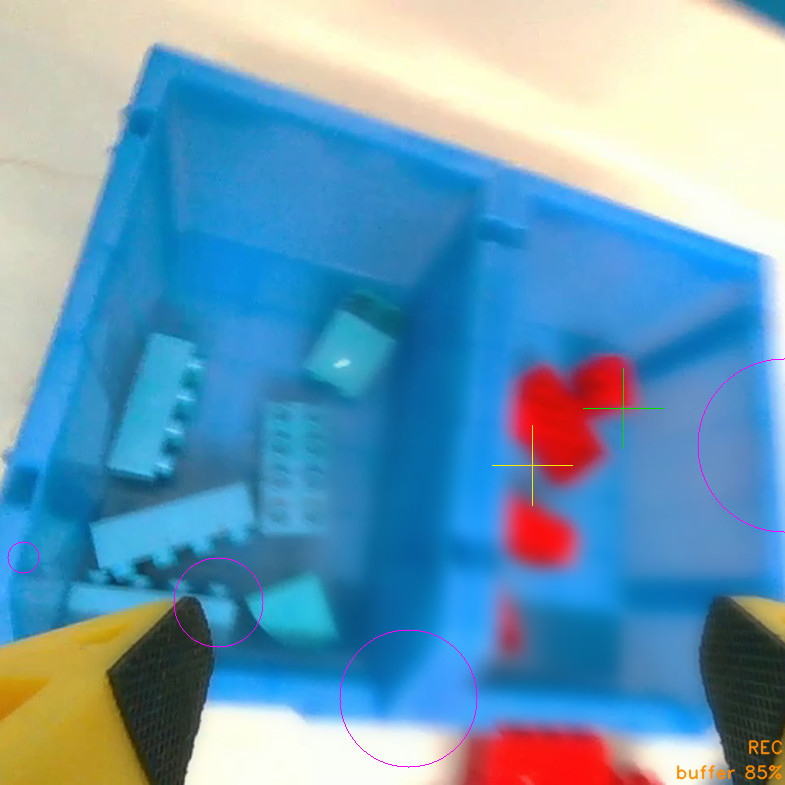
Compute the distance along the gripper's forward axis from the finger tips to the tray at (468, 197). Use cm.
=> Along the tool axis, the tray at (468, 197) sits beyond the tool tip by 23.1 centimetres.
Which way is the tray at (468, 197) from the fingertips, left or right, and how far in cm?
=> The lateral offset of the tray at (468, 197) from the gripper fingertips is 0.8 centimetres right.
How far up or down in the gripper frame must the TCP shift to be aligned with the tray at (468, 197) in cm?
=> In the wrist view, the vertical jog that puts the tool tip in line with the tray at (468, 197) is 2.5 centimetres up.
